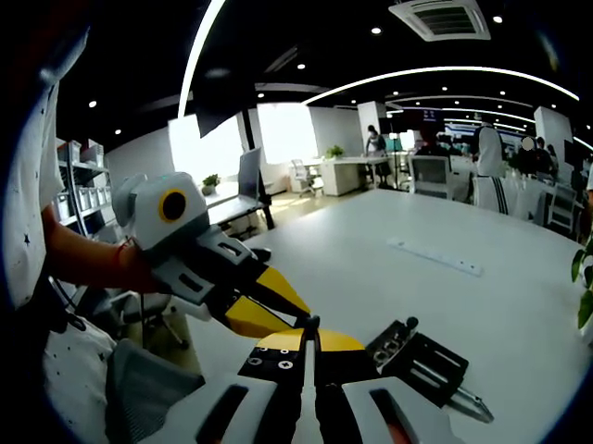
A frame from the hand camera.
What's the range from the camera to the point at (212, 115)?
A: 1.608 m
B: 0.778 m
B
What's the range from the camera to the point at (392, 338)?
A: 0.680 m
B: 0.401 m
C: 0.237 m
C
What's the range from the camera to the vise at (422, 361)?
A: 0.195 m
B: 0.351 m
A
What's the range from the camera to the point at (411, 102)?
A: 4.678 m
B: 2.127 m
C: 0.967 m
A
